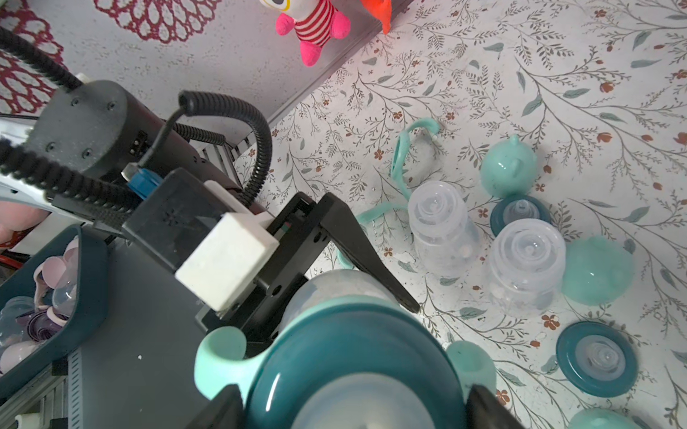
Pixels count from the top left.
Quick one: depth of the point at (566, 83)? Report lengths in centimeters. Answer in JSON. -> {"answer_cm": 43.1}
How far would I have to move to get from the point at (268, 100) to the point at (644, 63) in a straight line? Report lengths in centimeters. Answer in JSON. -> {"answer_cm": 67.1}
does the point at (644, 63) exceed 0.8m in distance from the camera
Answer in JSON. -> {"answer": false}
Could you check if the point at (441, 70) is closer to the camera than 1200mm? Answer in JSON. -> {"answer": true}
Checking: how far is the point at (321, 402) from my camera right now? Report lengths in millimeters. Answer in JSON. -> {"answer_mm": 78}
